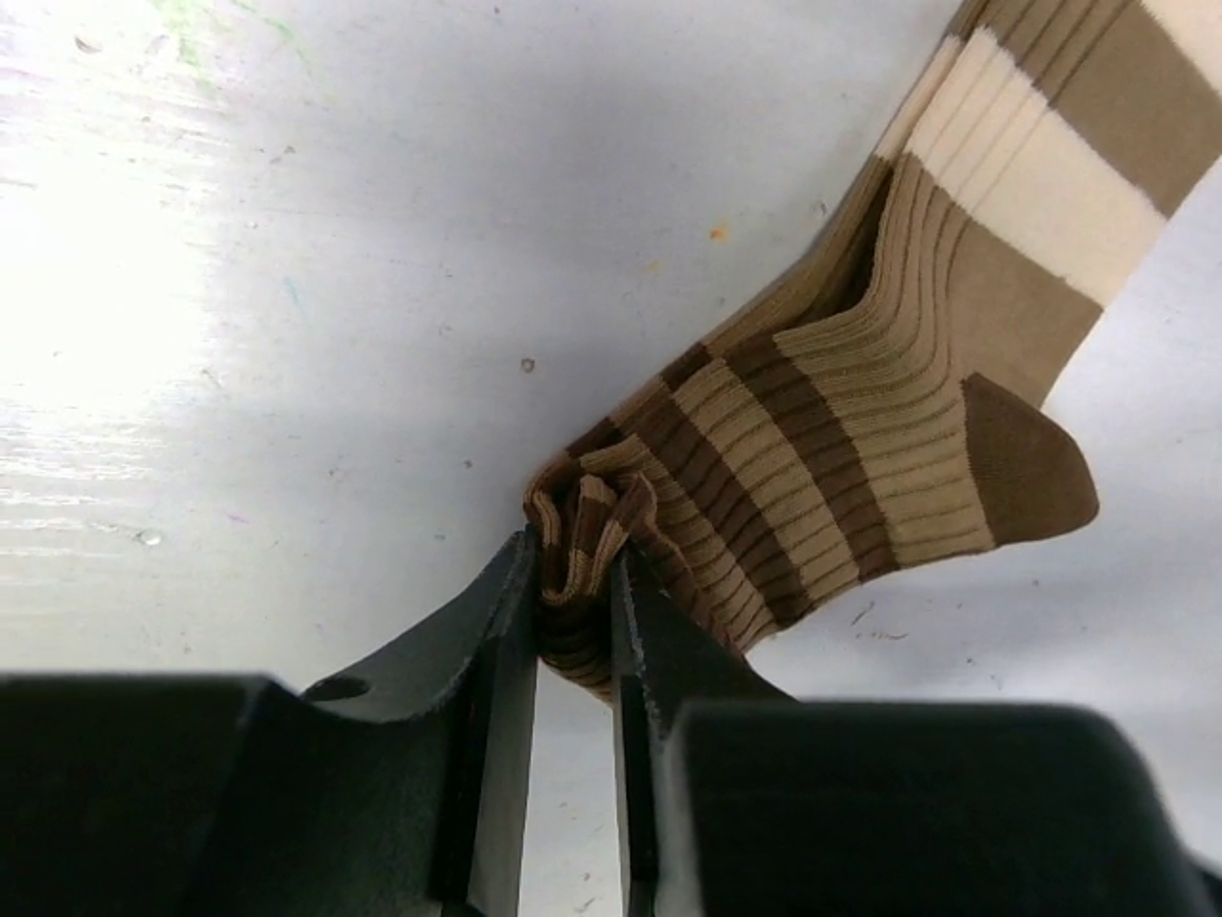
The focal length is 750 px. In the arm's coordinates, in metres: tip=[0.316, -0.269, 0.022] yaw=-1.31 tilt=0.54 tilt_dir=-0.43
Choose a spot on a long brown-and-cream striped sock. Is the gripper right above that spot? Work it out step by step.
Long brown-and-cream striped sock: at (799, 459)
Where the gripper would land: (578, 552)
Gap right in the picture: about 0.052 m
Gap up in the picture: about 0.010 m
Picture right, in the arm's axes = (cos(yaw), sin(yaw)) = (cos(-1.31), sin(-1.31)) = (0.258, -0.966)
Picture up, in the arm's axes = (-sin(yaw), cos(yaw)) = (0.966, 0.258)
Move = gap right * picture right + gap up * picture up = 0.052 * (0.258, -0.966) + 0.010 * (0.966, 0.258) = (0.023, -0.048) m
Goal = tip + move = (0.316, -0.269) + (0.023, -0.048) = (0.339, -0.317) m
Length of the move = sqrt(0.023^2 + (-0.048)^2) = 0.053 m
Lined up (within 0.02 m)? 0.053 >= 0.02, so no
